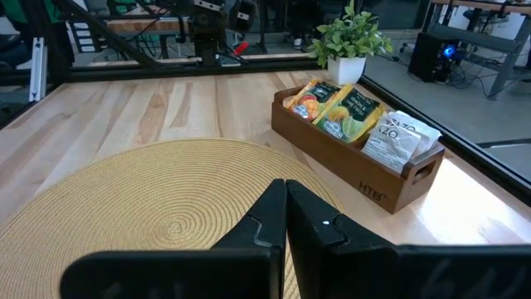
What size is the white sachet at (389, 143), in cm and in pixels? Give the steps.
Real size ≈ 4.9 cm
Opposite edges: (372, 133), (411, 155)
Size in the image = sqrt((411 - 372)^2 + (155 - 133)^2) = 45 px
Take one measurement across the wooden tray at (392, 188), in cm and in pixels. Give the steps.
Real size ≈ 25.3 cm
Opposite edges: (271, 118), (431, 185)
Size in the image = sqrt((431 - 271)^2 + (185 - 118)^2) = 173 px
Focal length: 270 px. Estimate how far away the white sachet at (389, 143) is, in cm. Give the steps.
Depth = focal length * real size / size in the image = 270 * 4.9 / 45 = 29.4 cm
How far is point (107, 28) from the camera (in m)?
0.621
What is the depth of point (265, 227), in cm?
6.7
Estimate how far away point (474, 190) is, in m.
0.337
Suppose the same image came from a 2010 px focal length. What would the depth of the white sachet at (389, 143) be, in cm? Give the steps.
Depth = focal length * real size / size in the image = 2010 * 4.9 / 45 = 218.9 cm
